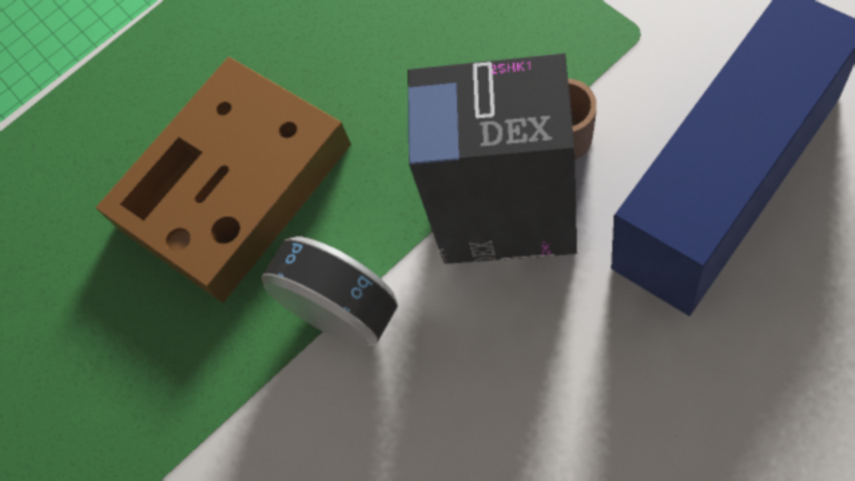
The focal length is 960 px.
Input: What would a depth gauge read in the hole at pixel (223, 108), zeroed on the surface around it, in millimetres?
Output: approx. 8mm
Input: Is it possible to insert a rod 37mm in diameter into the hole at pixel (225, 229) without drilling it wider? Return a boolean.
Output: false
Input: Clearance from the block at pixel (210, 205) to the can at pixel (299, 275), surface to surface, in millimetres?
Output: approx. 36mm
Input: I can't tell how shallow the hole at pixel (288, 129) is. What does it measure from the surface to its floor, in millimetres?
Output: approx. 14mm
